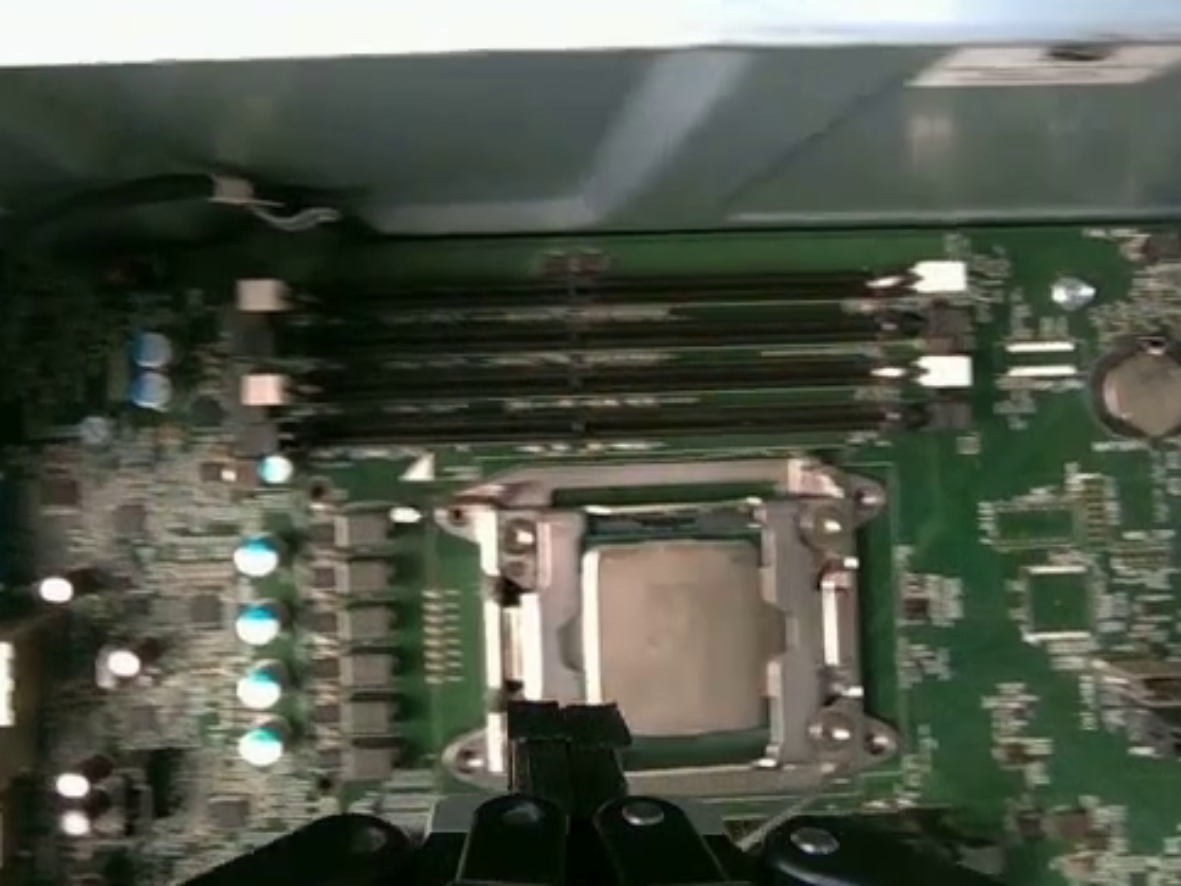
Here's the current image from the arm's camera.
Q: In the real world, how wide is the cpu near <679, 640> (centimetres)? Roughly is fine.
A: 4 centimetres
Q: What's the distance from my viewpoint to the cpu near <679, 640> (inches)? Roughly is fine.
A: 8 inches
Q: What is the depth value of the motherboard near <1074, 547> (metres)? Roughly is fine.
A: 0.22 metres
